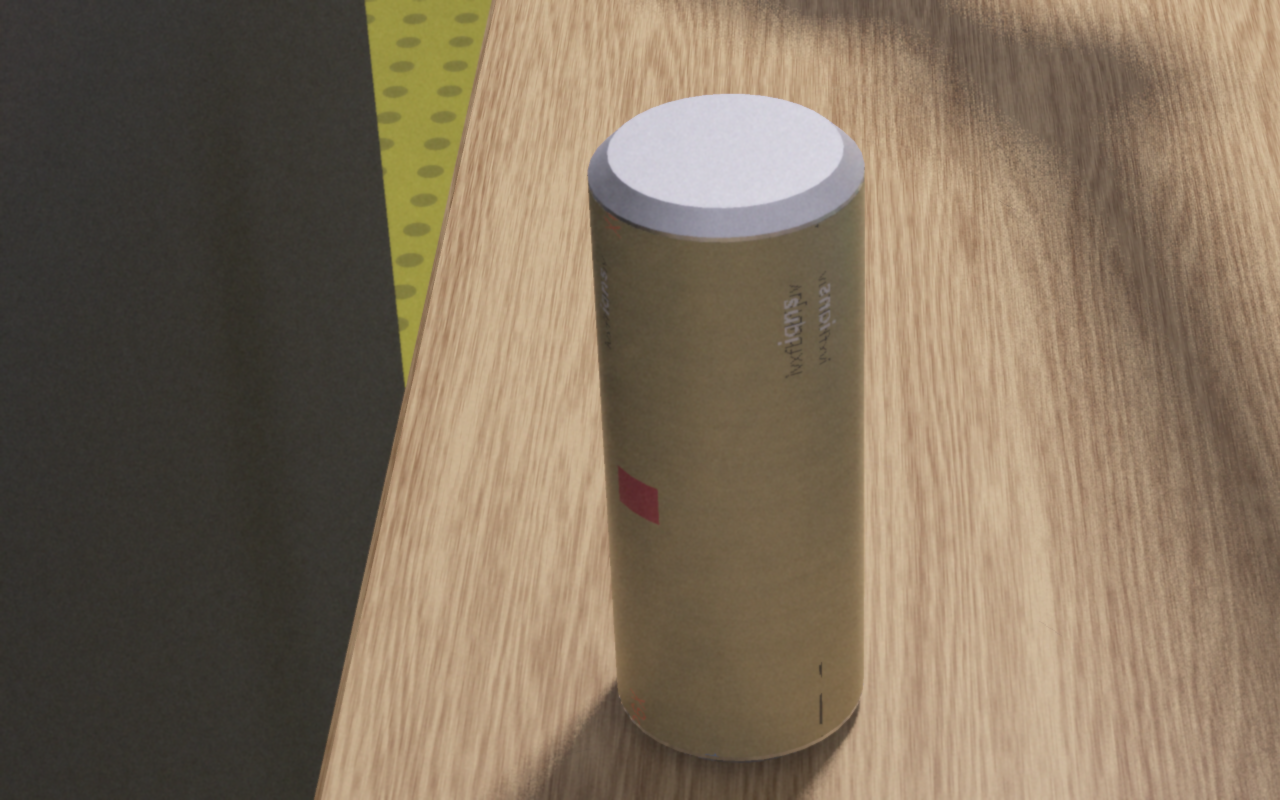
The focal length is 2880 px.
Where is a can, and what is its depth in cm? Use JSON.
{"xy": [733, 420], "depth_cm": 55.1}
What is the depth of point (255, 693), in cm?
114.4
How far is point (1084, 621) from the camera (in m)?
0.64
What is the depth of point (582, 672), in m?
0.63
